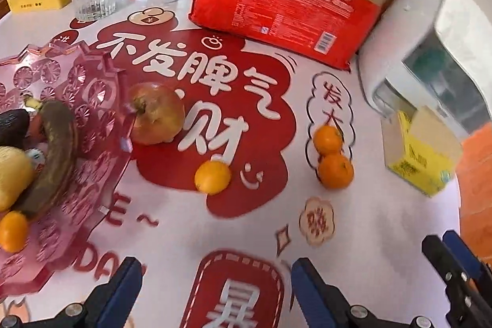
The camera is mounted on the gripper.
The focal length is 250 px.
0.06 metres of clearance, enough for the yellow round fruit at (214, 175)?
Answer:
yes
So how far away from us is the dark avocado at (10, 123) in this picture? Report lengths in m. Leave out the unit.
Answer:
0.18
